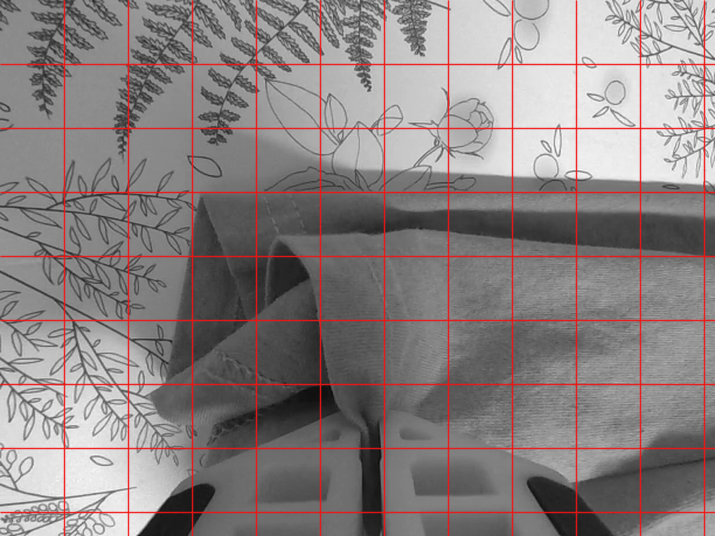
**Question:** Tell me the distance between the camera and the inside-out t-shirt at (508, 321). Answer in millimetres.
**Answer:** About 121 millimeters

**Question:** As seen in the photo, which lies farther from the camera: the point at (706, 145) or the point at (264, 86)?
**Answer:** The point at (706, 145)

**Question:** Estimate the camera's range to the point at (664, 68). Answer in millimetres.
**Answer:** About 156 millimeters

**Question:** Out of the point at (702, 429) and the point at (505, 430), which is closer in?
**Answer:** The point at (505, 430)

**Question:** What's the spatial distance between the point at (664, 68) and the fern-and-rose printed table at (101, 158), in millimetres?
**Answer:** About 182 millimeters

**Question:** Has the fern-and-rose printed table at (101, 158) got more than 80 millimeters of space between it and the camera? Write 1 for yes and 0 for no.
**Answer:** 1

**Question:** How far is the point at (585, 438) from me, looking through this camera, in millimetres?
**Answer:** About 124 millimeters

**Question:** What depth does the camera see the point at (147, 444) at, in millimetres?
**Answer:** About 126 millimeters

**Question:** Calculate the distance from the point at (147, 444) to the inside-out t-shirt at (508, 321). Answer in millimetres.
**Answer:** About 104 millimeters

